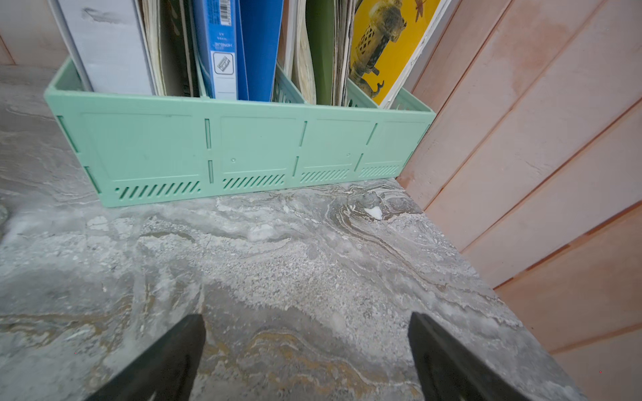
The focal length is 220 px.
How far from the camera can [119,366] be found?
0.13 metres

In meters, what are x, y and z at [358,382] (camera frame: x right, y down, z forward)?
(0.034, 0.114, 0.148)

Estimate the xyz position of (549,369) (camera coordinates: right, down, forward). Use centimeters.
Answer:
(20.2, 13.3, 18.7)

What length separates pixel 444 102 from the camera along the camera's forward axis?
289mm

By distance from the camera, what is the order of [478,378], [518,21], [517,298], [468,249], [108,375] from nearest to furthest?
[478,378] → [108,375] → [518,21] → [517,298] → [468,249]

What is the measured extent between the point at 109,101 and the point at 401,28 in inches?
11.43

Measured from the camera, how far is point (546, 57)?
0.21m

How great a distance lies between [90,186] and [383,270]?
10.84 inches

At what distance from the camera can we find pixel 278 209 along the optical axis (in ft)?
0.76

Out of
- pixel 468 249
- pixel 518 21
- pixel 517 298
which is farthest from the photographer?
pixel 468 249

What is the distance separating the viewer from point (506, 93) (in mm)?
234

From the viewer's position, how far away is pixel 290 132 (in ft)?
0.65

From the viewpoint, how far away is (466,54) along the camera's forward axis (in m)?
0.26

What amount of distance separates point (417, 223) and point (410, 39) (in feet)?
0.65

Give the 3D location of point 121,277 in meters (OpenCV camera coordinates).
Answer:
(-0.131, 0.052, 0.157)

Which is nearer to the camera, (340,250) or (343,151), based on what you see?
(340,250)

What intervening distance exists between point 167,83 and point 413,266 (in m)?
0.27

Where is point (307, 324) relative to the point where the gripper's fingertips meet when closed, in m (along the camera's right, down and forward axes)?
(-0.001, 0.037, 0.070)

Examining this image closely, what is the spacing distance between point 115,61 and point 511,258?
0.41 metres

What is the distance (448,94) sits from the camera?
11.20 inches

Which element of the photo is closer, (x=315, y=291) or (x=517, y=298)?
(x=315, y=291)

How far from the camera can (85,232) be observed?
17.2 centimetres

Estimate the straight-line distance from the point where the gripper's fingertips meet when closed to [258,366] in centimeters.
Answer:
7.4

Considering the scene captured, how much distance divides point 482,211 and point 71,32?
40.1cm

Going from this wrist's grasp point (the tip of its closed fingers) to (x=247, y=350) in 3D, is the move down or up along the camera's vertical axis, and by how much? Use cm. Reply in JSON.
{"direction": "down", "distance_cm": 4.2}

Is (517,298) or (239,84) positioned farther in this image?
(517,298)

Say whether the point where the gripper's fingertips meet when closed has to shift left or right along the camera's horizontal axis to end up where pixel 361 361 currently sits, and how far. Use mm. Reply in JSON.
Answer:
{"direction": "right", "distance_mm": 37}
